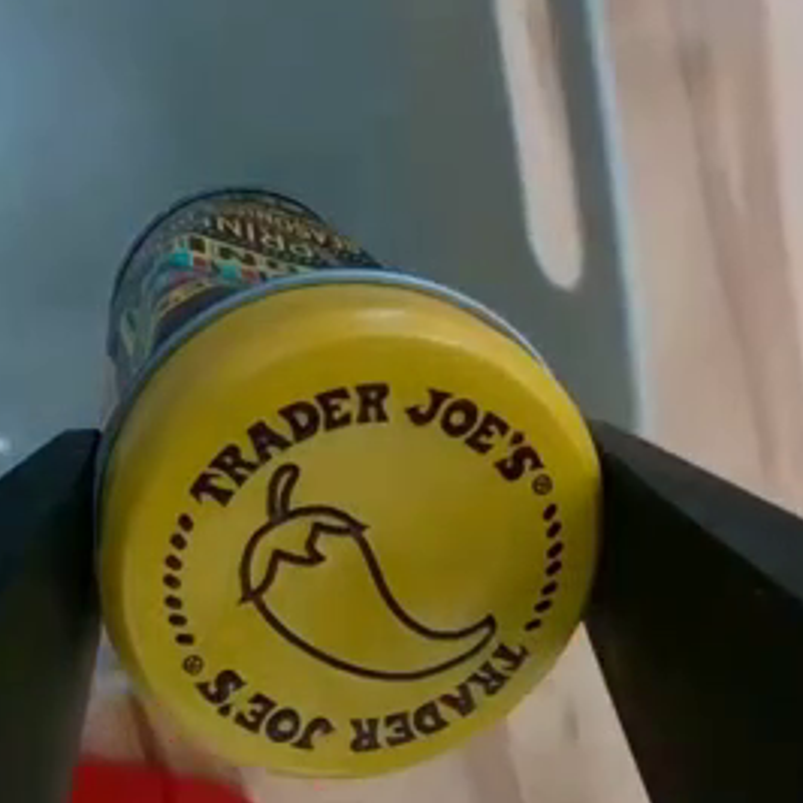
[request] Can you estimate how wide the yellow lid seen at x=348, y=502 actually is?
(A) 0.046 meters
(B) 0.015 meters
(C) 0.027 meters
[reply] A
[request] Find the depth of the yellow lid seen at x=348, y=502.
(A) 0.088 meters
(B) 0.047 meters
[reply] A
